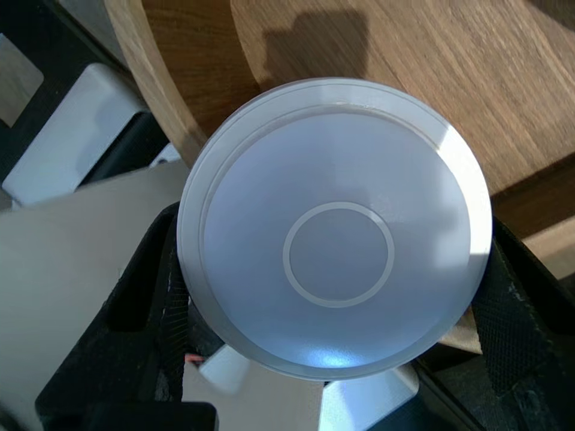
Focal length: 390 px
For the spot at pixel (245, 72) versus the spot at pixel (394, 172), closer to the camera is the spot at pixel (394, 172).
The photo places the spot at pixel (270, 154) at a depth of 3 inches.
The depth of the spot at pixel (72, 28) is 11 inches.
